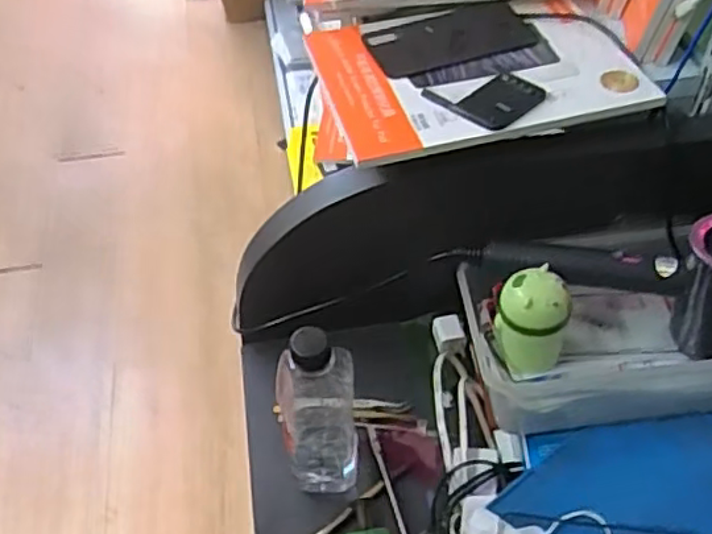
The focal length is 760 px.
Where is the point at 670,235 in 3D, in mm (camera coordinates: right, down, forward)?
(284, -29, 689)

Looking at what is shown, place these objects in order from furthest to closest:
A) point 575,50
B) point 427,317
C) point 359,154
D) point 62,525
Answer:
point 62,525, point 427,317, point 575,50, point 359,154

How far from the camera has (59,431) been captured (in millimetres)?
1633

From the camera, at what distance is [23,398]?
1670 millimetres

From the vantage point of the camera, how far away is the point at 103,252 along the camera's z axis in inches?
78.20

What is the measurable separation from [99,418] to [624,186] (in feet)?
4.297

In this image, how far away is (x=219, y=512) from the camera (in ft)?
4.957

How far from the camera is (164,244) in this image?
203.6 cm

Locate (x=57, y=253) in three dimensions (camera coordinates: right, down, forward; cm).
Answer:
(-76.2, -3.4, 195.6)

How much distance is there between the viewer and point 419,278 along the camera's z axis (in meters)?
0.702

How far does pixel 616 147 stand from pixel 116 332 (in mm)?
1418

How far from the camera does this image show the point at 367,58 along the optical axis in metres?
0.697

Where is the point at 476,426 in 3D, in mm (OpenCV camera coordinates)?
(114, 150, 720)

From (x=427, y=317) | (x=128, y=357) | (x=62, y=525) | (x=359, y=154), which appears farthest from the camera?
(x=128, y=357)

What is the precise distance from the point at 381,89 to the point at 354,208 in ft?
0.352

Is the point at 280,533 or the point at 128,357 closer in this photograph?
the point at 280,533

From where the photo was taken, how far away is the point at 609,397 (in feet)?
2.029

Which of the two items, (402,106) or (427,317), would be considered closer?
(402,106)

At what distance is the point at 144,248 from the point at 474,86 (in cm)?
151.5

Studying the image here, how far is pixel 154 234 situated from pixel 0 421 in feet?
2.061

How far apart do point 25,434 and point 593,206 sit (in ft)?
4.552

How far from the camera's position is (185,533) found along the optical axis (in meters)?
1.498

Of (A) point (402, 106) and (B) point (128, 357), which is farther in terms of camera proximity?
(B) point (128, 357)
